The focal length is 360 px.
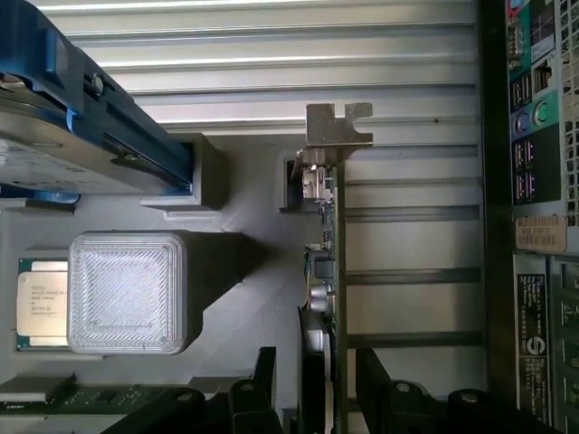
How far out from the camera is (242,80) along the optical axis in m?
0.23

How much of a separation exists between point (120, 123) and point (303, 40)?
162 mm

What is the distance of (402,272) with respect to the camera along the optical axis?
0.23 m

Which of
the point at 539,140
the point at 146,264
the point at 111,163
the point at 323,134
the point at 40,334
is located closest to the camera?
the point at 146,264

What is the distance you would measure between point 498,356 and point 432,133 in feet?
0.46

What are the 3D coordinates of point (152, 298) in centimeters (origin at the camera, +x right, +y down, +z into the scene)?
(-3.0, 1.7, 7.9)

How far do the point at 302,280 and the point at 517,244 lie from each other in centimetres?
12.4

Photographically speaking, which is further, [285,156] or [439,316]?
[439,316]

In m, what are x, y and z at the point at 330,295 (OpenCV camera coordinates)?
(0.017, 0.030, 0.145)

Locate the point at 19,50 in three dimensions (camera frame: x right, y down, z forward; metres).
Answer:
(-0.054, -0.034, 0.071)

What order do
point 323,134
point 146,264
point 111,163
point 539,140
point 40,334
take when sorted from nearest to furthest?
point 146,264, point 323,134, point 111,163, point 539,140, point 40,334

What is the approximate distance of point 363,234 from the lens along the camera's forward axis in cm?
22.7

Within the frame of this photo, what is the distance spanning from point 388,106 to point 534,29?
82 millimetres

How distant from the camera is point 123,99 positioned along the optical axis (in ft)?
0.38

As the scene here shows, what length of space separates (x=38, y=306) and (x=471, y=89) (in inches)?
11.73

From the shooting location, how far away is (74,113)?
0.09m

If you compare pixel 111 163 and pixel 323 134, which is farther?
pixel 111 163

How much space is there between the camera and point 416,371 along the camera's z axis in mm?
221

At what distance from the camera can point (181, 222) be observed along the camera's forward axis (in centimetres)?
22.3

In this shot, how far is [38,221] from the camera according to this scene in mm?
224

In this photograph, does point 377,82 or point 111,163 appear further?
point 377,82

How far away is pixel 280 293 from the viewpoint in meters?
0.22

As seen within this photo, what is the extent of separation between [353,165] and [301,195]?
5.2 centimetres
